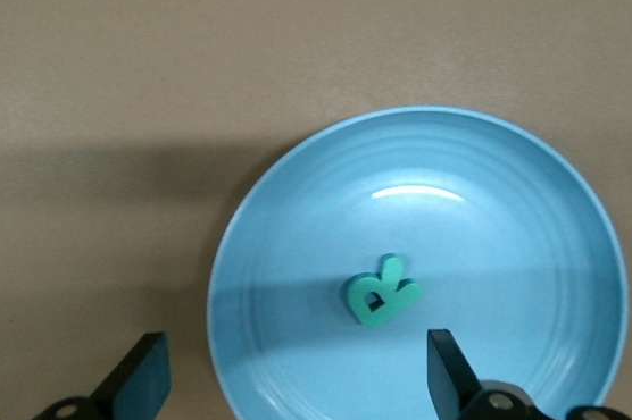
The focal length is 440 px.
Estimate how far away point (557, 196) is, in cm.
21.2
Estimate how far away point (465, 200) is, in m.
0.220
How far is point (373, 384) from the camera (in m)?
0.227
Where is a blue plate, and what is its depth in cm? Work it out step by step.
Location: (502, 236)
Edge pixels: (208, 313), (616, 237)
Apparent span = √((616 - 208)² + (313 - 237)²) = 415 px
Actual span ≈ 19.0 cm
Depth = focal length · actual span / apparent span = 440 · 19.0 / 415 = 20.1 cm
